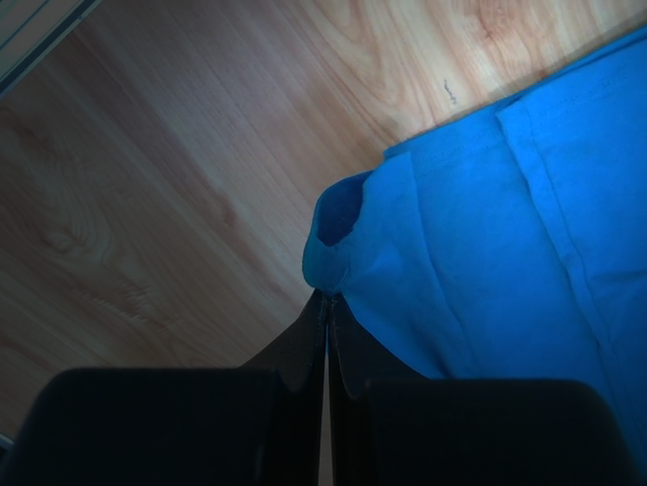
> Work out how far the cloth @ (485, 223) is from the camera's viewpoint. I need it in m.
Approx. 0.232 meters
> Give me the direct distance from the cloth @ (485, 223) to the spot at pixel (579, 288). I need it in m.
Approx. 0.083 meters
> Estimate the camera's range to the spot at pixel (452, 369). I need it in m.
Approx. 0.273 meters
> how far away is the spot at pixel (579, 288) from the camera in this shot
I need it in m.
Approx. 0.253 meters
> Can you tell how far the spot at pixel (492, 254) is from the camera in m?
Approx. 0.242 meters
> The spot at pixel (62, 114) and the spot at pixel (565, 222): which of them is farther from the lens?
The spot at pixel (565, 222)
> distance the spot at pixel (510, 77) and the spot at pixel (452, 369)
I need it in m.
Approx. 0.186 meters
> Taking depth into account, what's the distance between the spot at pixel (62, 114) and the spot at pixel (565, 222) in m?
Approx. 0.283 meters
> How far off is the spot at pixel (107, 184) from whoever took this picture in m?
Approx. 0.215 meters
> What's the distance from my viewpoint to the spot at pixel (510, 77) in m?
Approx. 0.199 meters
